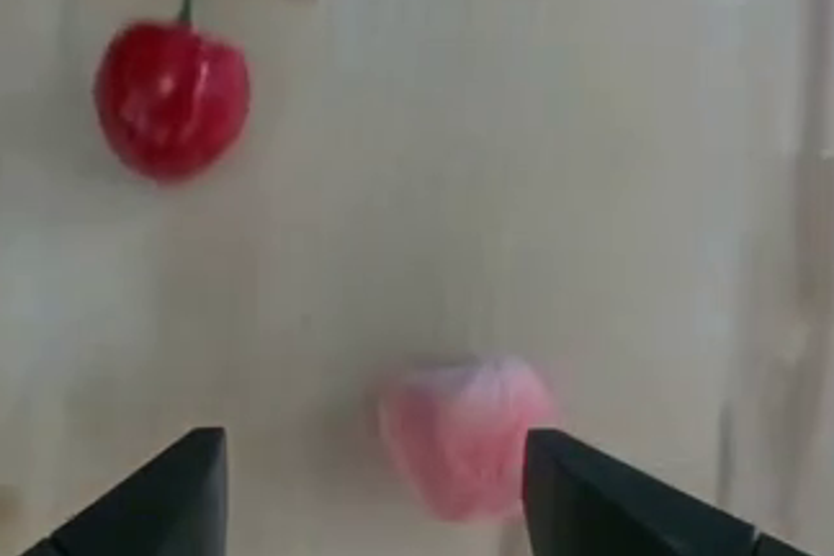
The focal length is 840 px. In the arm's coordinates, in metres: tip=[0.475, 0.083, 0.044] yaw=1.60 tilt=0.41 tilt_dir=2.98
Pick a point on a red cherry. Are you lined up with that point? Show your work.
Red cherry: pixel (171, 88)
Where the gripper would land: (354, 432)
Offset right in the picture: about -0.032 m
Offset up in the picture: about 0.056 m
Picture right, in the arm's axes = (cos(yaw), sin(yaw)) = (cos(1.60), sin(1.60)) = (-0.029, 1.000)
Picture up, in the arm's axes = (-sin(yaw), cos(yaw)) = (-1.000, -0.029)
Move = offset right * picture right + offset up * picture up = -0.032 * (-0.029, 1.000) + 0.056 * (-1.000, -0.029) = (-0.055, -0.034) m
Goal = tip + move = (0.475, 0.083) + (-0.055, -0.034) = (0.420, 0.049) m
Length of the move = sqrt((-0.055)^2 + (-0.034)^2) = 0.065 m
Lined up (within 0.02 m)? 0.065 >= 0.02, so no
